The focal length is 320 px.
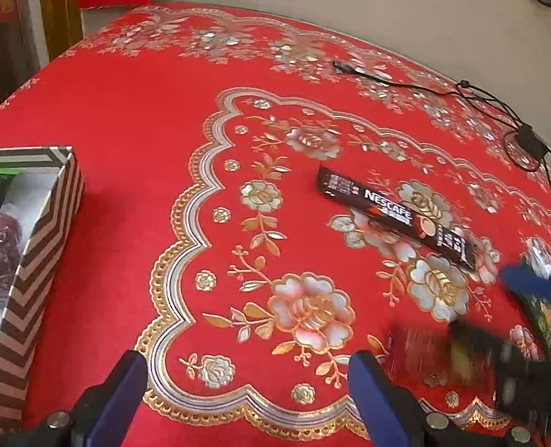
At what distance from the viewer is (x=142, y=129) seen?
223mm

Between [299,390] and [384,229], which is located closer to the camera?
[299,390]

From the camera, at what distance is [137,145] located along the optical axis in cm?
21.1

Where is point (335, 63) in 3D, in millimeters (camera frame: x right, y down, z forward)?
(79, -208, 370)

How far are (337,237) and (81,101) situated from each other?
0.803ft

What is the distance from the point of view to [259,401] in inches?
5.15

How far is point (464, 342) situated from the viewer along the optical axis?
159 millimetres

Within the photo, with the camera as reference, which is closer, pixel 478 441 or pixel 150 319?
pixel 478 441

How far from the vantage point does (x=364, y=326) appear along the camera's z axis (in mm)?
169

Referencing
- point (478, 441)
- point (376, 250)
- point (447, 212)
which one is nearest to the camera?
point (478, 441)

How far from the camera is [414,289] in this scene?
0.194 m

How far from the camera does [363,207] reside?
0.214 metres

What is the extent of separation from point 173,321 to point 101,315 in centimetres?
3.7

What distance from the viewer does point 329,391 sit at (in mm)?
142

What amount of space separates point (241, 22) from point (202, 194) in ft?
1.222

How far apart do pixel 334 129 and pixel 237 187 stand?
12.4 centimetres

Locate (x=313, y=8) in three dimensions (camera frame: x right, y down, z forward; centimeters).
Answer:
(7.7, -39.4, 48.3)
